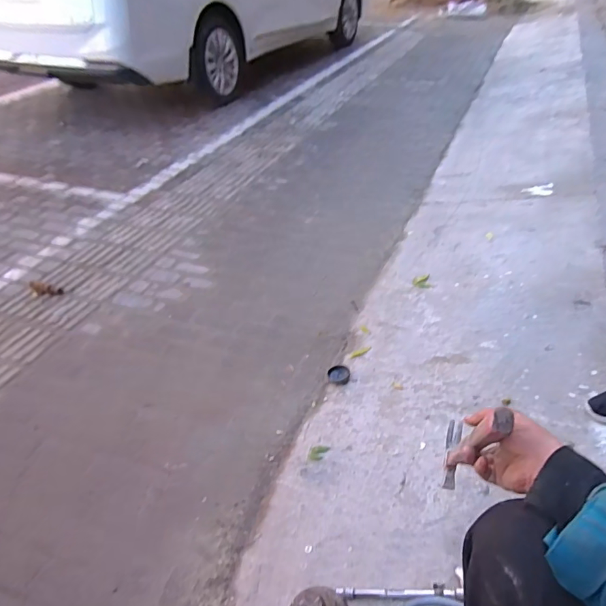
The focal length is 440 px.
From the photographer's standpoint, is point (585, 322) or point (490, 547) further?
point (585, 322)

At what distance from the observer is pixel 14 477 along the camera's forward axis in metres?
1.26

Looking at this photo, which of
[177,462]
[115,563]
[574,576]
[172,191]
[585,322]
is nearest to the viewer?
[574,576]

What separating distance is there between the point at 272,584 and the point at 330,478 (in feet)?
0.98

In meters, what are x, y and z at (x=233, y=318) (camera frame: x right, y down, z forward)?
(-0.263, 0.074, 1.765)

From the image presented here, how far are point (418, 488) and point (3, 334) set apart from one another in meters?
1.59

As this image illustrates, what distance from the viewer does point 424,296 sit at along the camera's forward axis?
5.628 feet

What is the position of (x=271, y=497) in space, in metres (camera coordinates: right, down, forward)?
(-0.084, 0.529, 1.134)

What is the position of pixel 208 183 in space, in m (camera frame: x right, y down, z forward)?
(-0.518, -0.645, 2.708)

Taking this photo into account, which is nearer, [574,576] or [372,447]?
[574,576]

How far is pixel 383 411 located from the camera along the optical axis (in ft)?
4.22

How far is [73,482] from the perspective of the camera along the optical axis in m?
1.22

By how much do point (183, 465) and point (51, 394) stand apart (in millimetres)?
559

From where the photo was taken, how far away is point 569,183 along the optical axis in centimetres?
215.6

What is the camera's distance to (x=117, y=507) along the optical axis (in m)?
1.14

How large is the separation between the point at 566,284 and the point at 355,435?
3.227ft

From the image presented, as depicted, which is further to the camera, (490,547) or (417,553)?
(417,553)

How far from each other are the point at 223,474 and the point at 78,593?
427 mm

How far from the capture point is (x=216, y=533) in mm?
1070

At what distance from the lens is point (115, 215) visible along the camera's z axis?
2433 mm

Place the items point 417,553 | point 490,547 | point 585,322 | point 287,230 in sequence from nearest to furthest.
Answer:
point 490,547
point 417,553
point 585,322
point 287,230

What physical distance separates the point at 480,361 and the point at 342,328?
52.7cm

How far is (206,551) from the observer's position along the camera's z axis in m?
1.03
